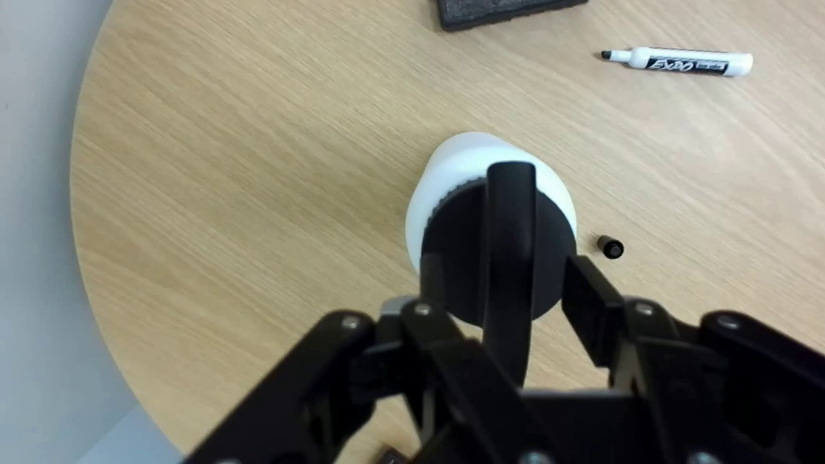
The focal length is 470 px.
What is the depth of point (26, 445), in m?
0.633
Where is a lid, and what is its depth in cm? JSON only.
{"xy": [454, 257], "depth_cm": 21.2}
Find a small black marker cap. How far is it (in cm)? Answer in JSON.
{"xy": [610, 247], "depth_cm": 42.1}
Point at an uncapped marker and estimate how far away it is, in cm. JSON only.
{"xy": [676, 62], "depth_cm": 38.8}
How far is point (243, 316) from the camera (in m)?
0.490
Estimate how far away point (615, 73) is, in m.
0.407
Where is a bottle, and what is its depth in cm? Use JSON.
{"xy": [445, 171], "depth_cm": 24.1}
